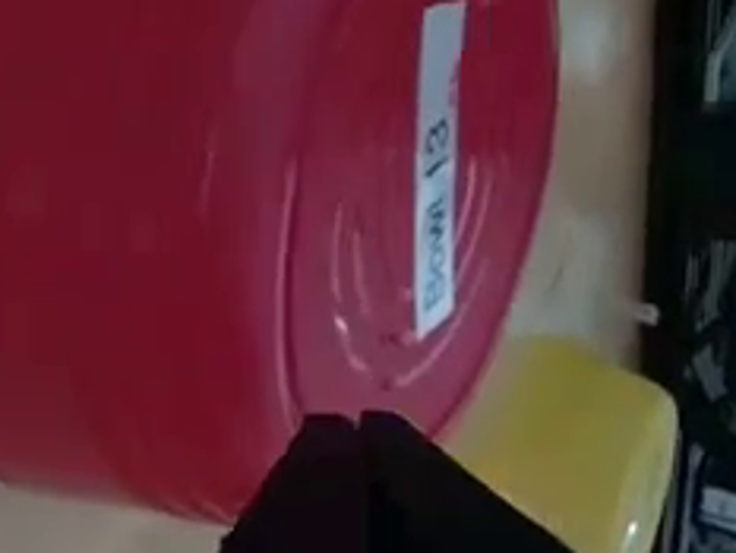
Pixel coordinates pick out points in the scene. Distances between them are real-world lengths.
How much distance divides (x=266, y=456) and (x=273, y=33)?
4.7cm

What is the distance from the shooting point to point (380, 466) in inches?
3.50

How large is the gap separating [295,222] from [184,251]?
0.042 ft

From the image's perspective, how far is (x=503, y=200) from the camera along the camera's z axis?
16.7 centimetres

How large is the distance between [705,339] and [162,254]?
476 mm

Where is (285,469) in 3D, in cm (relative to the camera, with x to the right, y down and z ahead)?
(-0.7, 1.7, 8.8)

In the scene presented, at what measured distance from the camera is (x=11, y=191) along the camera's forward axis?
106 millimetres

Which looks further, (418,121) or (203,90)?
(418,121)

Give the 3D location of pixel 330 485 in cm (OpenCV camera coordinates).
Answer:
(-0.3, 1.7, 8.4)

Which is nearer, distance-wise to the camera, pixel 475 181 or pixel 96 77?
pixel 96 77

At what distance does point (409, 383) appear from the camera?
0.15m

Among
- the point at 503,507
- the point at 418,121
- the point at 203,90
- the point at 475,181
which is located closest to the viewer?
the point at 503,507

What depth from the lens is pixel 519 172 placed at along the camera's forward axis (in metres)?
0.17

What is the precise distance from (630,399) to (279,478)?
28.5 centimetres

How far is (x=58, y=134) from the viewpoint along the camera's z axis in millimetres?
105

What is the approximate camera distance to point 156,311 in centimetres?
10.6

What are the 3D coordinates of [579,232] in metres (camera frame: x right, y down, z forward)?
(0.077, -0.016, 0.386)

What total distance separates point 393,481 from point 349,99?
48 mm

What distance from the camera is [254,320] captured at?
0.11 meters

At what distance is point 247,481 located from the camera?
116 millimetres

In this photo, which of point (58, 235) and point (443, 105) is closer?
point (58, 235)

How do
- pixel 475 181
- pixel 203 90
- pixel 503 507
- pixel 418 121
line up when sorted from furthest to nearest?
1. pixel 475 181
2. pixel 418 121
3. pixel 203 90
4. pixel 503 507
